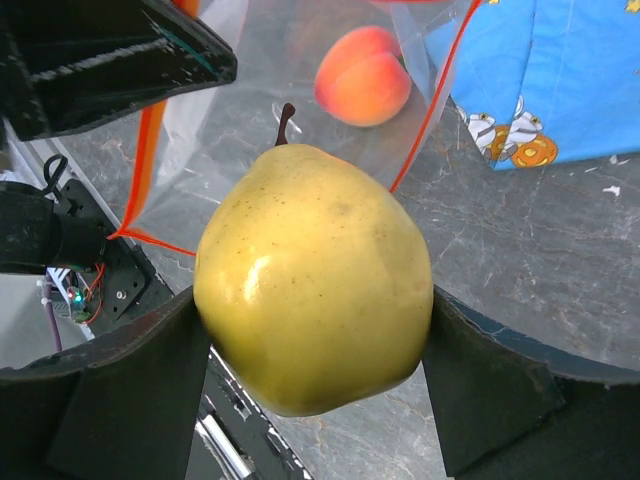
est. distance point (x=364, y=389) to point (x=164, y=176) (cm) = 41.5
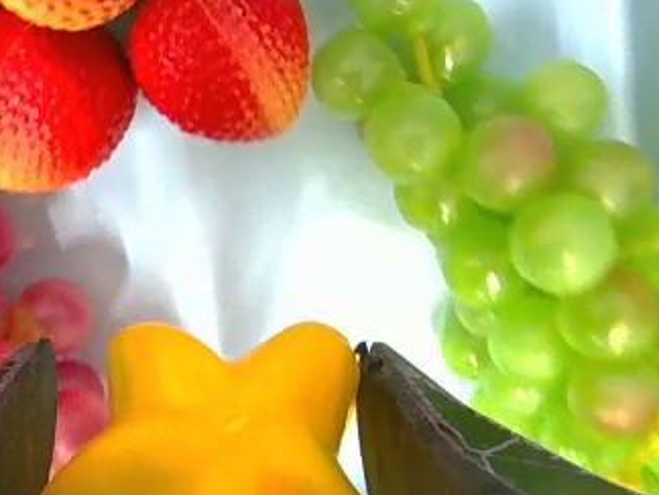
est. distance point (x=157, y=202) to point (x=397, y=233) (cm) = 6.0
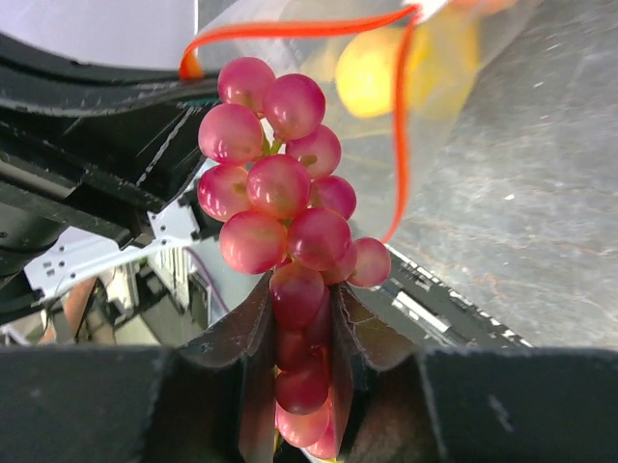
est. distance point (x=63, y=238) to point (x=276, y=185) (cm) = 43.4
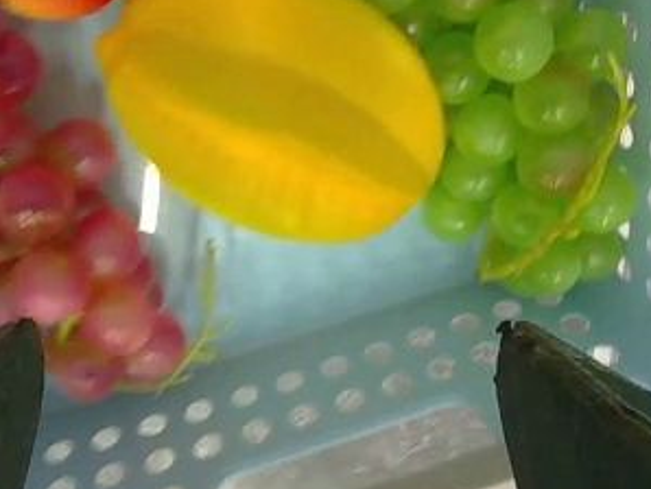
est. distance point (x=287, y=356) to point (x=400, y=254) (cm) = 5.0
